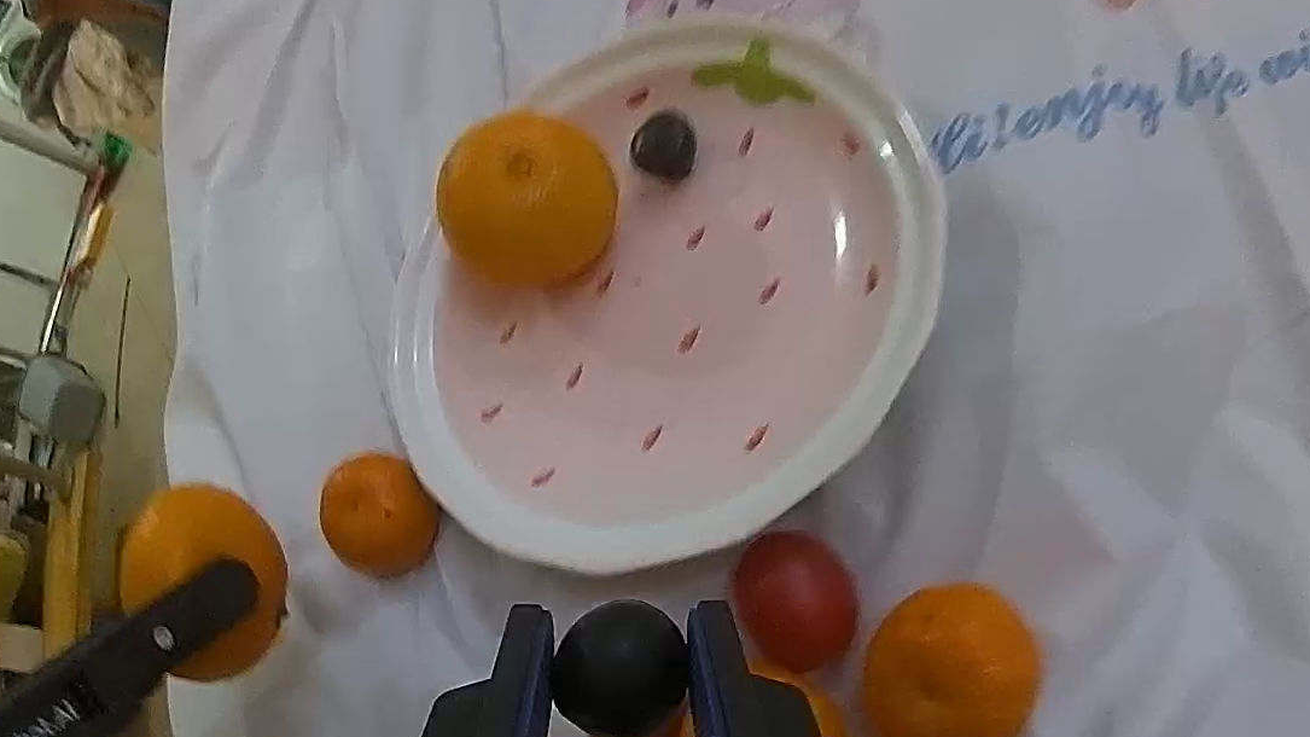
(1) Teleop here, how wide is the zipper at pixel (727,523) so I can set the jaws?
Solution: can't see any zipper
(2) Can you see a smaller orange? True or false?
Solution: true
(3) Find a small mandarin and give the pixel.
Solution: (374,512)
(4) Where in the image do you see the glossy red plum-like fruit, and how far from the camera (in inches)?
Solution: (796,597), 7.2 inches
